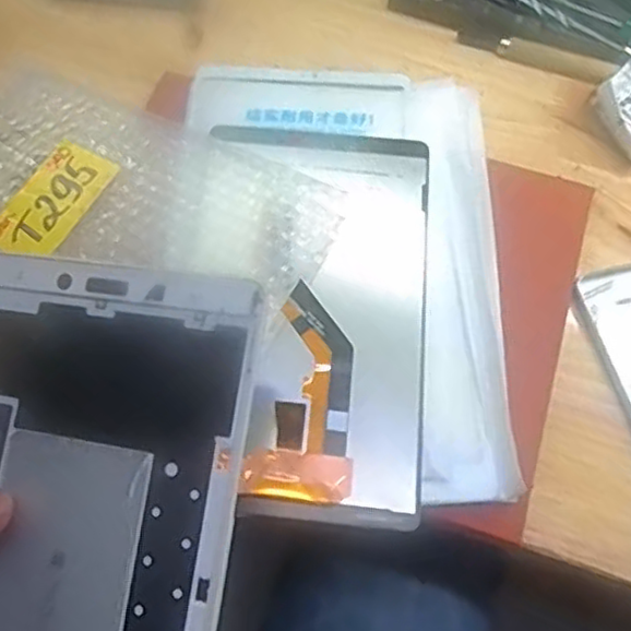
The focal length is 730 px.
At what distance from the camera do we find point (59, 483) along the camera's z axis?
0.835 feet

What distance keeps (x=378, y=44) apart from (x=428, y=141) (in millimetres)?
91

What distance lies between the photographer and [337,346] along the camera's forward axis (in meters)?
0.347

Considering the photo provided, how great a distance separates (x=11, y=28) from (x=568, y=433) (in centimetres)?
38.2

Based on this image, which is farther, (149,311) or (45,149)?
(45,149)

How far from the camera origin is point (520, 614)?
3.161ft

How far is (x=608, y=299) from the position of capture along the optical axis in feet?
1.253

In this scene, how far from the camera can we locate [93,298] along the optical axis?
26.4 centimetres

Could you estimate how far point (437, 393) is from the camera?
0.345 metres

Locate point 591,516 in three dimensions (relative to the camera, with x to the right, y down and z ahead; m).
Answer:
(0.123, 0.090, 0.340)

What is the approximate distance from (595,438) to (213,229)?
207mm

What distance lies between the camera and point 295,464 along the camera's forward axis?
323 mm

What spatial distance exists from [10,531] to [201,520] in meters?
0.071

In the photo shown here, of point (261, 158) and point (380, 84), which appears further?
point (380, 84)

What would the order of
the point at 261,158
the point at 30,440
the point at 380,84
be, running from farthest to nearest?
the point at 380,84
the point at 261,158
the point at 30,440

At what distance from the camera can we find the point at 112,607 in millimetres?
242

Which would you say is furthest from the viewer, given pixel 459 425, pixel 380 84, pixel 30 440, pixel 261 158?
pixel 380 84

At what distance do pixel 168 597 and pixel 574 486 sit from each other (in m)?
0.197

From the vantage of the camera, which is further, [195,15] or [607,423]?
[195,15]

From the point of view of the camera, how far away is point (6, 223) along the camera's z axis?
14.44 inches

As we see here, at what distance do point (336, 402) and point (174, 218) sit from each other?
12.2 centimetres

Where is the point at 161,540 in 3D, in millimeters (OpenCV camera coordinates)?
(-53, 76, 246)

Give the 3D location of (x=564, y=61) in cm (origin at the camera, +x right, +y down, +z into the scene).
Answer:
(14.4, -14.8, 43.5)
